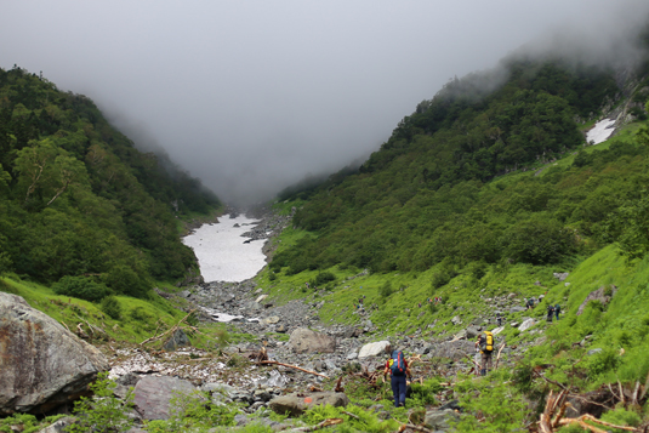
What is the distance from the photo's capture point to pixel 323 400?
557 inches

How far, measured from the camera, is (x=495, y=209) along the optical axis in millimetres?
73358

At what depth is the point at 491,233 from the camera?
159 ft

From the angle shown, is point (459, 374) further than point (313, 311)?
No

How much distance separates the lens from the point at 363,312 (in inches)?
2016

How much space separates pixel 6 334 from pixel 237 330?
3274 centimetres

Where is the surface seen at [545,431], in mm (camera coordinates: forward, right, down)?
(7351, 3612, 3507)

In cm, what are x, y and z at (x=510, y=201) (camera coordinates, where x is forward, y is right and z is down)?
(7212, 2952, -227)

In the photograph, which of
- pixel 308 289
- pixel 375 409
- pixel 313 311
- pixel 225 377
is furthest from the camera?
pixel 308 289

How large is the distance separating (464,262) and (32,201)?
53.1 metres

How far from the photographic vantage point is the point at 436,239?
212ft

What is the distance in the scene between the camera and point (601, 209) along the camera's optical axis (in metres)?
50.3

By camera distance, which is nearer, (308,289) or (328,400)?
(328,400)

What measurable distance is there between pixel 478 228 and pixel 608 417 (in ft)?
160

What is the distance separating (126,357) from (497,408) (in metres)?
23.8

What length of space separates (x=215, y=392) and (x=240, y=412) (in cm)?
413

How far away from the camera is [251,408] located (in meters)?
17.3

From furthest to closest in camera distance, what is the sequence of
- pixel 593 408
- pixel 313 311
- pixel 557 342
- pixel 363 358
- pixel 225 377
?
pixel 313 311, pixel 363 358, pixel 225 377, pixel 557 342, pixel 593 408

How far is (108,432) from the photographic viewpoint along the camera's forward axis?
40.3 ft

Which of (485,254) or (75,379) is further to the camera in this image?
(485,254)

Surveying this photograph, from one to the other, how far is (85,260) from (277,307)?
29.2 m

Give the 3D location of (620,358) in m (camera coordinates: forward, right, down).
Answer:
(10.53, 7.06, 3.39)

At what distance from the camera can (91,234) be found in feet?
208
